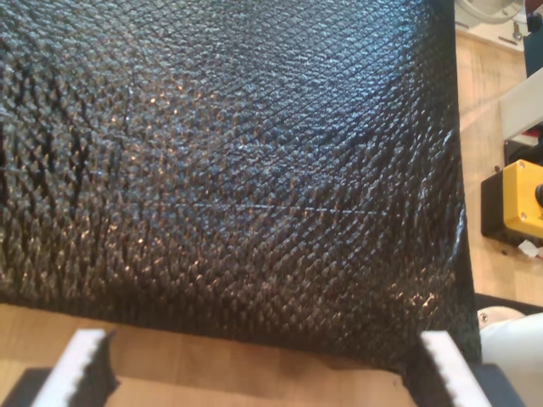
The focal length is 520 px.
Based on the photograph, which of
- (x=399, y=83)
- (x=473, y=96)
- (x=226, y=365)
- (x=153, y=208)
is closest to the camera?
(x=153, y=208)

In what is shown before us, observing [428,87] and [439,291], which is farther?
[428,87]

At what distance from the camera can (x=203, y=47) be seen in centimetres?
43.5

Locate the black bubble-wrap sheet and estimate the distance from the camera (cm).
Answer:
(228, 152), 40.0 cm

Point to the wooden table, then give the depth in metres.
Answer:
(254,373), 0.442 metres

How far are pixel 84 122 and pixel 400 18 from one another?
332 millimetres

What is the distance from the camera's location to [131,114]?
1.271ft

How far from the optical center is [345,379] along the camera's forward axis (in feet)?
1.522

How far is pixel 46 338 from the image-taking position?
0.402 meters

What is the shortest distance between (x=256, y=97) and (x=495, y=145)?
0.334 metres

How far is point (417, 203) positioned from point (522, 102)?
10.23 inches

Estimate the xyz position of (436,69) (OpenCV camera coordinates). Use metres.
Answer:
(0.165, -0.139, 0.524)

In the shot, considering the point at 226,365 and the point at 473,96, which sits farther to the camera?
the point at 473,96

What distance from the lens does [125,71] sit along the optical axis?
401 mm

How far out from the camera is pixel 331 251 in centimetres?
39.3

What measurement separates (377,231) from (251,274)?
4.42 inches

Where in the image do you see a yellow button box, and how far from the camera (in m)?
(523,198), 0.525 m

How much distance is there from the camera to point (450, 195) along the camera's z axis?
0.462m

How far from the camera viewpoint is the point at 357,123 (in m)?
0.455

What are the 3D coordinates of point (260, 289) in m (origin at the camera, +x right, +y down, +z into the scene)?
(-0.009, 0.058, 0.363)
